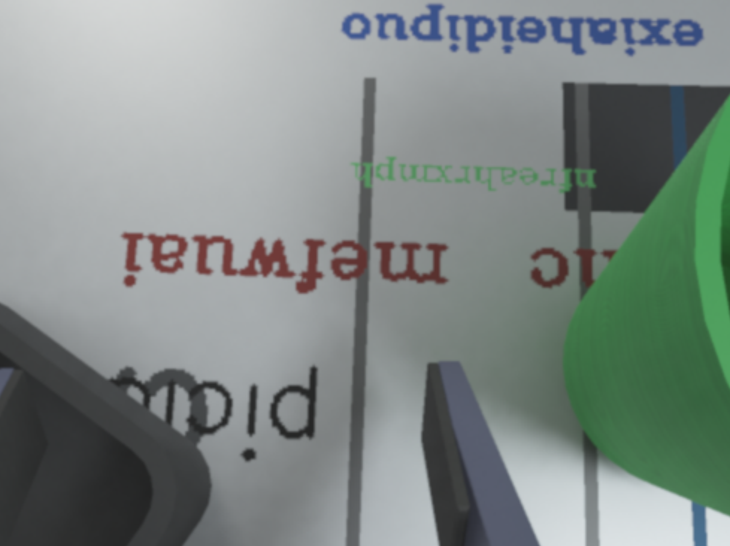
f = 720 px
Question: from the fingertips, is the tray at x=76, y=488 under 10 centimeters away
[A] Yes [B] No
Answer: [A]

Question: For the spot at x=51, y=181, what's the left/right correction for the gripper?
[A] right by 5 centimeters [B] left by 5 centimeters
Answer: [B]

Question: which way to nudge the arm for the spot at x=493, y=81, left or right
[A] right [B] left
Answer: [A]

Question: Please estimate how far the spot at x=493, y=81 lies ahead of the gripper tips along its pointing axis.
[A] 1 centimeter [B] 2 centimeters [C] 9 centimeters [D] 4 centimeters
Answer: [C]

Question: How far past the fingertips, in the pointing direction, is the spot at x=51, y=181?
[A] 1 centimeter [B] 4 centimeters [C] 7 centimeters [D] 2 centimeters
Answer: [C]

